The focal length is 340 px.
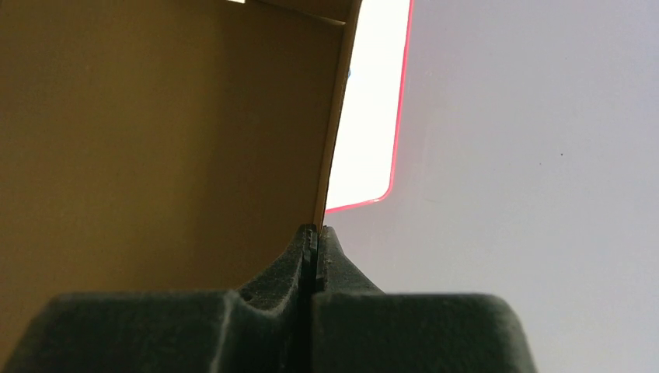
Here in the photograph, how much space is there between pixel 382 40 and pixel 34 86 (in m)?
0.36

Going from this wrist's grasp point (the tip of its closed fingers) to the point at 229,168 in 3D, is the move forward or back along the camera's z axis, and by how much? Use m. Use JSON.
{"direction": "forward", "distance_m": 0.043}

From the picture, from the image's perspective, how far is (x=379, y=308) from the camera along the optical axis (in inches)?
1.27

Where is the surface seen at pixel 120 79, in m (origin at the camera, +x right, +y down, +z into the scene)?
(-0.120, -0.062, 0.190)

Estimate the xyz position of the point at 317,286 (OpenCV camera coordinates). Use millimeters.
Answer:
(-3, 24, 83)

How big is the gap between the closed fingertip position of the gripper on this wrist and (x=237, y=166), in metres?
0.07

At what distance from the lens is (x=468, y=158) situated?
512 mm

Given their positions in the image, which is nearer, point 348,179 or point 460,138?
point 348,179

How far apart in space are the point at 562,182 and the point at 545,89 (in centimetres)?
13.5

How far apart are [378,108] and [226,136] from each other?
30.6cm

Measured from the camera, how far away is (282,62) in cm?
19.2

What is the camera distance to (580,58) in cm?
45.5

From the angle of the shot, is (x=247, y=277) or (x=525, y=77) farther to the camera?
(x=525, y=77)

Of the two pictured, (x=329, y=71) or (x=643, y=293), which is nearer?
(x=329, y=71)

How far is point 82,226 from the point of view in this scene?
191mm

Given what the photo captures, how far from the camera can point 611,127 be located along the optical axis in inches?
18.02

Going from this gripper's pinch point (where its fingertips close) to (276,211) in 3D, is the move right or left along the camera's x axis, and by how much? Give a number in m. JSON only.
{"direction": "left", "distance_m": 0.026}

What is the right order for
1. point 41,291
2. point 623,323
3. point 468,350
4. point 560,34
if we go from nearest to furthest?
point 468,350 → point 41,291 → point 560,34 → point 623,323

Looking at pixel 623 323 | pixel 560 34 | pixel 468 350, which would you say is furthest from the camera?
pixel 623 323

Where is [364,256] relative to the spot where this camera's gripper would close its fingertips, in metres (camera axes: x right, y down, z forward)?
(0.061, 0.095, 0.422)

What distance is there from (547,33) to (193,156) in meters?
0.50

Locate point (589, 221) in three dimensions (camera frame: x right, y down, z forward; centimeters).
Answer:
(37.4, 4.7, 48.4)

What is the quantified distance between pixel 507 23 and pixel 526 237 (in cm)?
31.4

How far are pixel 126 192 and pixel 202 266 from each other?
0.198 feet

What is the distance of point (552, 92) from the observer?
0.47m

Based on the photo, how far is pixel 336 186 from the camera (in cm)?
46.7

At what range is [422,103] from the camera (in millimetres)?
514
